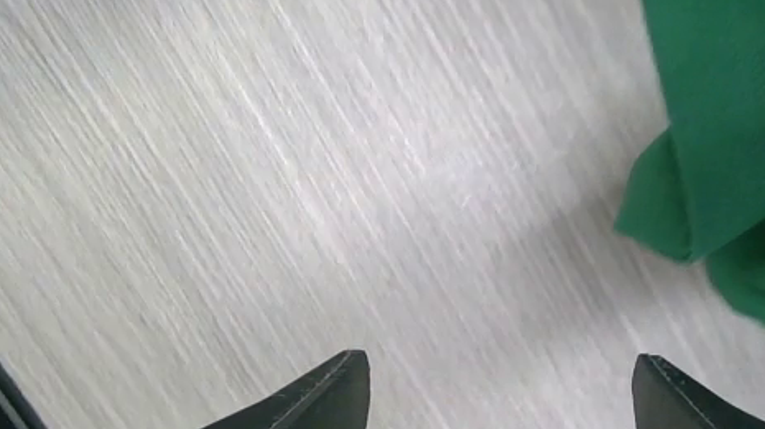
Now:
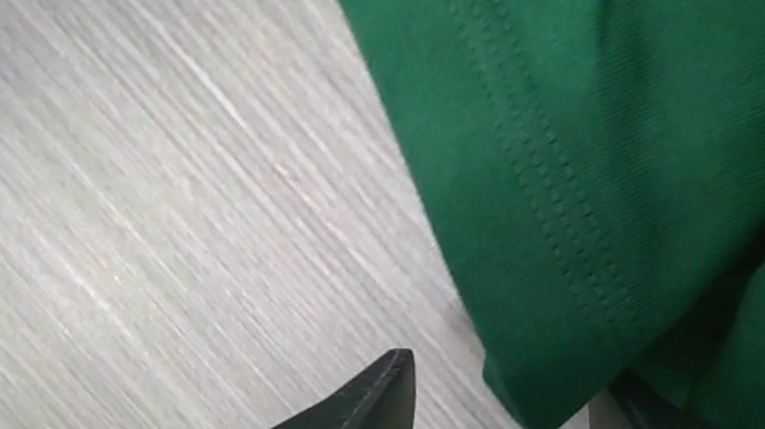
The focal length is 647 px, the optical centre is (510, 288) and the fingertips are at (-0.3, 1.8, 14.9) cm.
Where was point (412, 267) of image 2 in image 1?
[563, 143]
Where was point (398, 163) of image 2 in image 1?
[574, 56]
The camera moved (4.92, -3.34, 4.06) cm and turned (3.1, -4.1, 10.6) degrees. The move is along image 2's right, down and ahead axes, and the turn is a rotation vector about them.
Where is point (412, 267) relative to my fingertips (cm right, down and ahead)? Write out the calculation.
Same point in image 1: (563, 143)
Lens distortion: small
Corrected for the turn = (563, 143) rotated by (-3.1, 4.1, -10.6) degrees = (584, 167)
Parallax in x = 584 − 412 = 172 px
Pixels from centre = 584 − 510 = 74 px
Depth = (focal length × move right − pixels from centre × move ahead) / parallax = (647 × 4.92 − 74 × 4.06) / 172 = (3183.24 − 300.44) / 172 = 2882.8 / 172 = 16.8 cm
Right of the camera = (x − centre x) × depth / focal length = (412 − 510) × 16.8 / 647 = -2.5 cm
Down from the camera = (y − centre y) × depth / focal length = (267 − 288) × 16.8 / 647 = -0.5 cm
Offset = (right, down, depth) − fingertips = (-2.5, -0.5, 16.8) − (-0.3, 1.8, 14.9) = (-2.2, -2.3, 1.9) cm
If I closed now, would that point be between the fingertips? no
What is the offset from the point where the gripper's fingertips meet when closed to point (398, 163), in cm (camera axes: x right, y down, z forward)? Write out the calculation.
Same point in image 1: (574, 56)
Lens distortion: small
Corrected for the turn = (574, 56) rotated by (-3.1, 4.1, -10.6) degrees = (579, 81)
Parallax in x = 579 − 398 = 181 px
Pixels from centre = 579 − 510 = 69 px
Depth = (focal length × move right − pixels from centre × move ahead) / parallax = (647 × 4.92 − 69 × 4.06) / 181 = (3183.24 − 280.14) / 181 = 2903.1 / 181 = 16.0 cm
Right of the camera = (x − centre x) × depth / focal length = (398 − 510) × 16.0 / 647 = -2.8 cm
Down from the camera = (y − centre y) × depth / focal length = (163 − 288) × 16.0 / 647 = -3.1 cm
Offset = (right, down, depth) − fingertips = (-2.8, -3.1, 16.0) − (-0.3, 1.8, 14.9) = (-2.5, -4.9, 1.1) cm
If I closed now, would that point be between the fingertips? no
